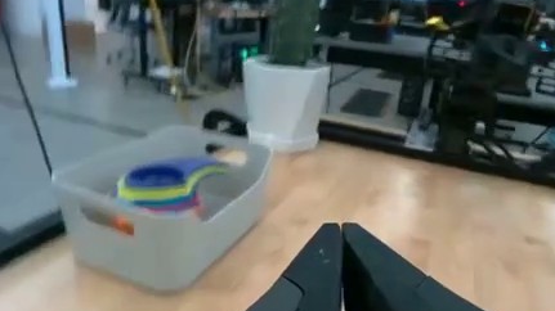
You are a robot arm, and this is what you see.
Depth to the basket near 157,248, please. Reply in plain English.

In this image, the depth of the basket near 157,248 is roughly 32.7 centimetres.

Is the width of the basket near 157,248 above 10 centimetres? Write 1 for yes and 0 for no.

1

